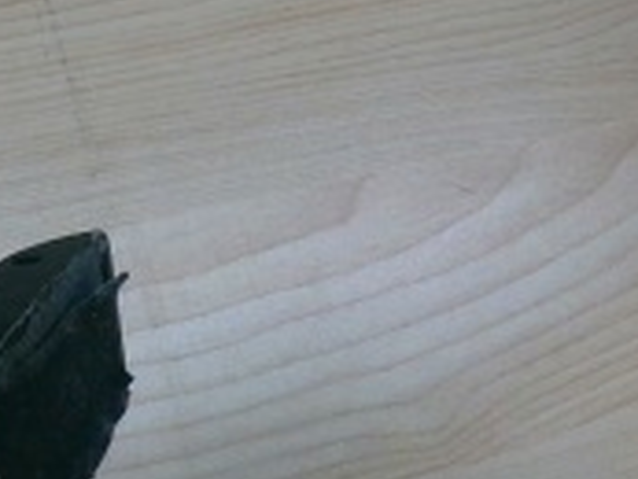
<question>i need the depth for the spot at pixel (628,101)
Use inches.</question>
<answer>Close to 10.1 in.</answer>
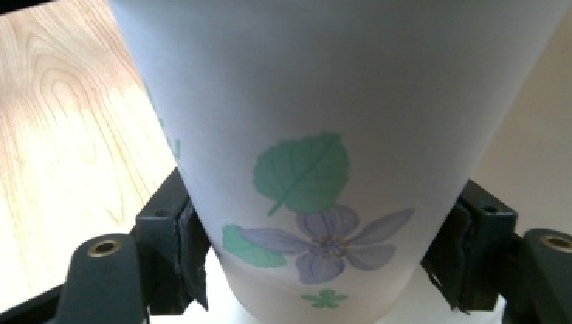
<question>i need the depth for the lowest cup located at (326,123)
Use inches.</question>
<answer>Close to 1.6 in.</answer>
